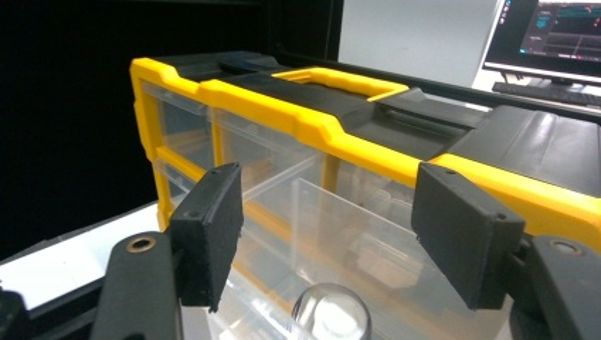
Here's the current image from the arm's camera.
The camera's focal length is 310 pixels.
Q: Roughly how far is the monitor at (553, 33) from point (440, 135) in the actual scene?
[A] 1.491 meters
[B] 2.860 meters
A: A
Q: Compare point (197, 152) with the monitor at (553, 33): which one is closer to the camera?
[A] the monitor at (553, 33)
[B] point (197, 152)
A: B
Q: From this vantage point, how far off is point (424, 207)?
[A] 0.261 meters
[B] 0.158 meters
[C] 0.096 meters
A: C
Q: how far is it point (556, 51) to point (197, 152)
[A] 2.178 meters
[B] 1.547 meters
A: B
Q: What's the distance from my viewpoint to point (440, 135)?
[A] 0.044 meters
[B] 0.405 meters
[C] 0.092 meters
[D] 0.193 meters
A: D
Q: Which object lies further away from the lens, point (580, 187) or point (231, 36)?
[A] point (580, 187)
[B] point (231, 36)
A: B
